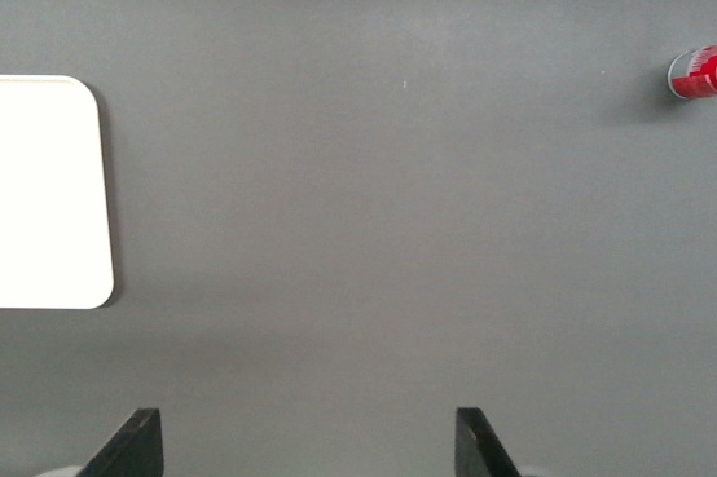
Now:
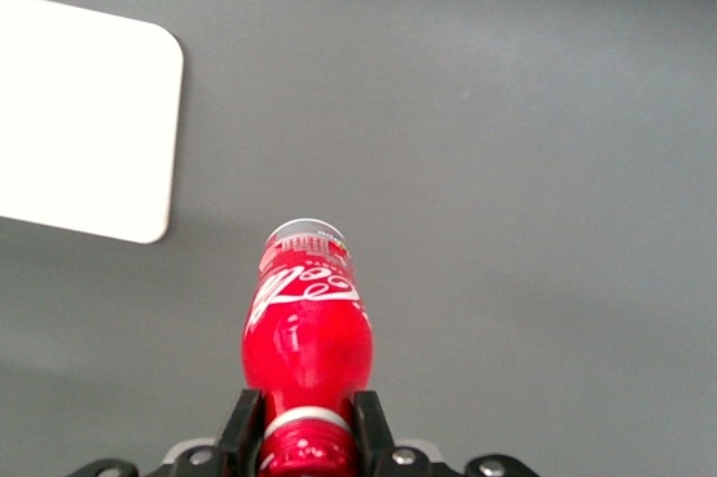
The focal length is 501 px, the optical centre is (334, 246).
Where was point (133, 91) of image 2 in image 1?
[53, 149]
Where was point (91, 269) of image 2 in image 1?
[44, 348]
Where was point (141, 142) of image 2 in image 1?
[72, 202]
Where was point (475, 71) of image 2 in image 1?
[409, 58]
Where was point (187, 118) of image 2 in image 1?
[114, 166]
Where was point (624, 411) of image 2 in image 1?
[656, 394]
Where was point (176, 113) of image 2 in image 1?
[102, 163]
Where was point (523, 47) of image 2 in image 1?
[454, 22]
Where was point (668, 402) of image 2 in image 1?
[702, 374]
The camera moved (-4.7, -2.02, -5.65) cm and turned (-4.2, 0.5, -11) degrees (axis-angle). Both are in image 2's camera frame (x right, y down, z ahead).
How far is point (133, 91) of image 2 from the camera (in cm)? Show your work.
In image 1: (53, 149)
Lens distortion: small
With the camera's turn undone = (53, 149) rotated by (4.2, -0.5, 11) degrees = (69, 56)
Parallax in x = 69 − 133 = -64 px
Pixels from centre = 69 − 334 = -265 px
Depth = (focal length × move right − pixels from centre × move ahead) / parallax = (501 × (-4.7) − (-265) × (-5.65)) / (-64) = (-2354.7 − 1497.25) / (-64) = -3851.95 / (-64) = 60.2 cm
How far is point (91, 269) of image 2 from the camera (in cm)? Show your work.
In image 1: (44, 348)
Lens distortion: small
With the camera's turn undone = (44, 348) rotated by (4.2, -0.5, 11) degrees = (30, 254)
Parallax in x = 30 − 91 = -61 px
Pixels from centre = 30 − 334 = -304 px
Depth = (focal length × move right − pixels from centre × move ahead) / parallax = (501 × (-4.7) − (-304) × (-5.65)) / (-61) = (-2354.7 − 1717.6) / (-61) = -4072.3 / (-61) = 66.8 cm
